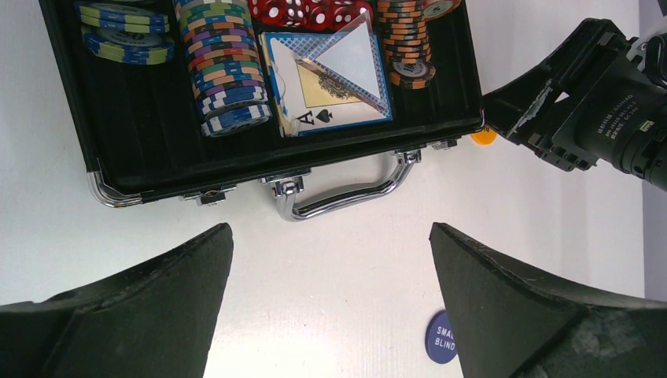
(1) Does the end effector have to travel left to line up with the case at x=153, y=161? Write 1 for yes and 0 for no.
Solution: 1
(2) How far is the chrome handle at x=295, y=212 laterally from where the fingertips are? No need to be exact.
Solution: left by 27 mm
